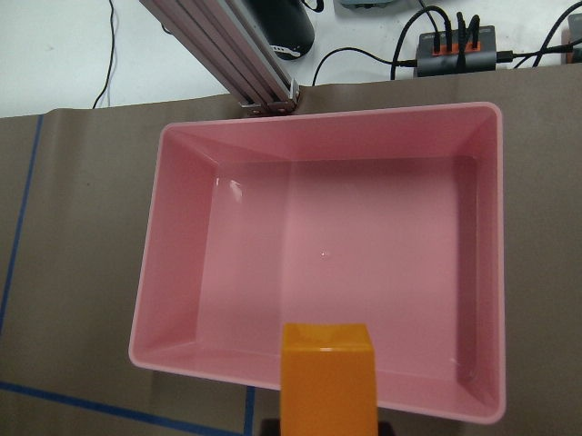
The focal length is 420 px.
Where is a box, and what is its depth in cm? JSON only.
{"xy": [318, 245], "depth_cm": 46.2}
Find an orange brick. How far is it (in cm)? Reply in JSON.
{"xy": [327, 382], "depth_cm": 13.8}
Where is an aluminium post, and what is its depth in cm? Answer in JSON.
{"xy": [237, 55], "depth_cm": 40.1}
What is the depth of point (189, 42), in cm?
38.0
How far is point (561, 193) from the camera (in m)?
0.396
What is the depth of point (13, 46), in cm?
88.7
